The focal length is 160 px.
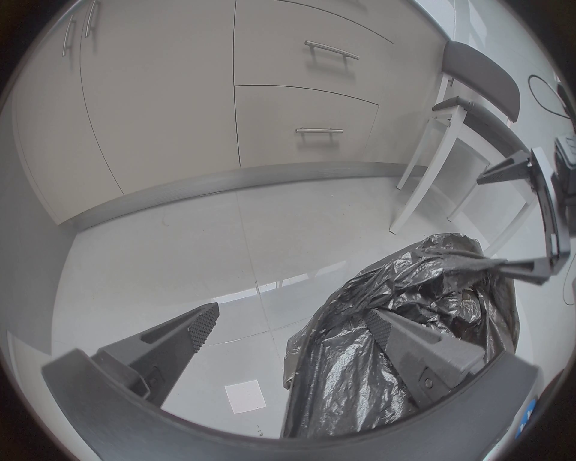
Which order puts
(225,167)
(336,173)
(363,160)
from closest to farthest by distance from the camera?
1. (225,167)
2. (363,160)
3. (336,173)

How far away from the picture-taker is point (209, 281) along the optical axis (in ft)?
1.039

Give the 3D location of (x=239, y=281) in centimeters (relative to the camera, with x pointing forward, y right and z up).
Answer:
(32.5, -10.9, -11.1)

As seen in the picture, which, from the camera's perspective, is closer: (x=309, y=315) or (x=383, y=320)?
(x=383, y=320)

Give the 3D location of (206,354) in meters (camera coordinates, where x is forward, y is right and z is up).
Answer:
(0.219, -0.153, -0.231)

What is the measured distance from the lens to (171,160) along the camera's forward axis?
0.328 metres

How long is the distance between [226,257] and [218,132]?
31.2 cm

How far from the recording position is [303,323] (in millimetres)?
287

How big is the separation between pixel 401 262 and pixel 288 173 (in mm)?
535

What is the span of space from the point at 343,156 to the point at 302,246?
365mm

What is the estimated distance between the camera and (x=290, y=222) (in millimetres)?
454

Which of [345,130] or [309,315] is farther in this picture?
[345,130]

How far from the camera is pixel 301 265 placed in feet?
1.204

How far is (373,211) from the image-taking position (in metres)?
0.531

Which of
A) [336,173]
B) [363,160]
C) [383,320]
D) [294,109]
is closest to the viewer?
[383,320]

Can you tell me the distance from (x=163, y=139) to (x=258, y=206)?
33.1 cm

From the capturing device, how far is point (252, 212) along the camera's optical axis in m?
0.470

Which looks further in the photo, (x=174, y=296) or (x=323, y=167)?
(x=323, y=167)

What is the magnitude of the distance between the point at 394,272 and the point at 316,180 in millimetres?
597

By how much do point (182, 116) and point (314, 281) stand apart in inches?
19.45

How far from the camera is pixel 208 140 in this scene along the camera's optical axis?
1.091 feet

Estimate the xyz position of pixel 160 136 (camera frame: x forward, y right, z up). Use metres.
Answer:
(0.271, -0.309, 0.229)

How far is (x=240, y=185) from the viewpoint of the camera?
0.532 m
